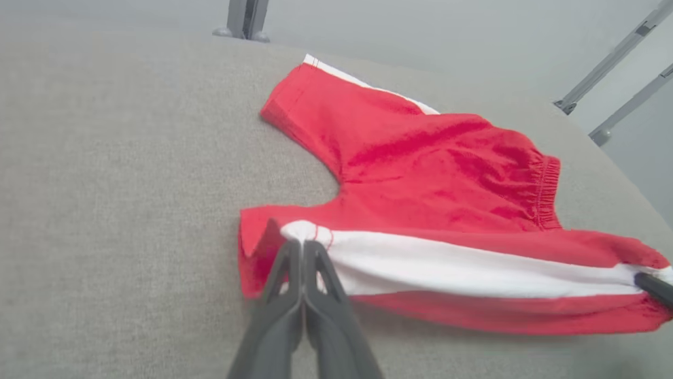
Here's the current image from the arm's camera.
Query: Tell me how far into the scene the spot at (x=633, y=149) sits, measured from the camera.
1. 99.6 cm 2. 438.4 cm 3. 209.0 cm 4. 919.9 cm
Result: 1. 99.6 cm
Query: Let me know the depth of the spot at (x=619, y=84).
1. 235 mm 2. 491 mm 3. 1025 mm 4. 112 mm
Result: 3. 1025 mm
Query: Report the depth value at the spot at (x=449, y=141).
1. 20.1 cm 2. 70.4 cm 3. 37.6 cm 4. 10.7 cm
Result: 3. 37.6 cm
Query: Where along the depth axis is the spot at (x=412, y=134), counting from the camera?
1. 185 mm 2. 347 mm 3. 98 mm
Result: 2. 347 mm
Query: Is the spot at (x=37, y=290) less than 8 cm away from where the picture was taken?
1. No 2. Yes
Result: 1. No
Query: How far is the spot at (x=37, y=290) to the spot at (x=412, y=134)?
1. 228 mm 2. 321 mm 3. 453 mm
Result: 2. 321 mm
